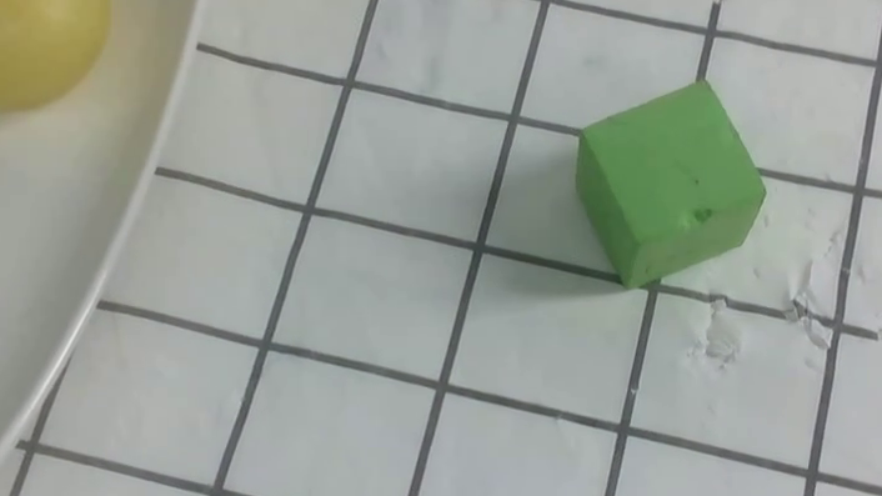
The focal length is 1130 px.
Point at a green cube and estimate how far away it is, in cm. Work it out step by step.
Pixel: (670, 181)
Edge pixels: (589, 216), (747, 152)
Size in the image = sqrt((747 - 589)^2 + (216 - 152)^2) = 170 px
Physical size: about 4.5 cm
Distance = focal length * physical size / size in the image = 1130 * 4.5 / 170 = 29.9 cm
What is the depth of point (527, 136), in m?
0.324
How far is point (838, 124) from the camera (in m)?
0.322
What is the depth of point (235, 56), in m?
0.335
